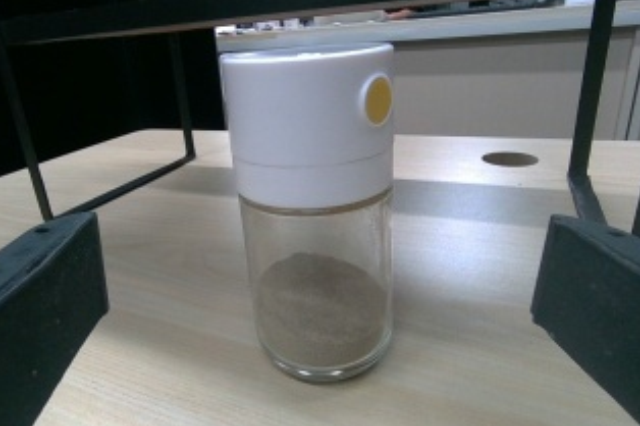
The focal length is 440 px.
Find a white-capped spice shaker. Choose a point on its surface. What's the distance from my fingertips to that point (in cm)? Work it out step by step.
Where the fingertips would meet: at (311, 221), depth ≈ 11.2 cm
White-capped spice shaker: at (314, 204), depth ≈ 19.2 cm
Forward = object depth - fingertip depth = 19.2 - 11.2 = 8.0 cm
Right of the fingertips ≈ 0.8 cm
Down from the fingertips ≈ -0.2 cm
Distance = sqrt(forward^2 + right^2 + down^2) = sqrt(8.0^2 + 0.8^2 + (-0.2)^2) = 8.0 cm
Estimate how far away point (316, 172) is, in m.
0.184
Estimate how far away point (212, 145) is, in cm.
70.1
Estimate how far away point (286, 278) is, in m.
0.211
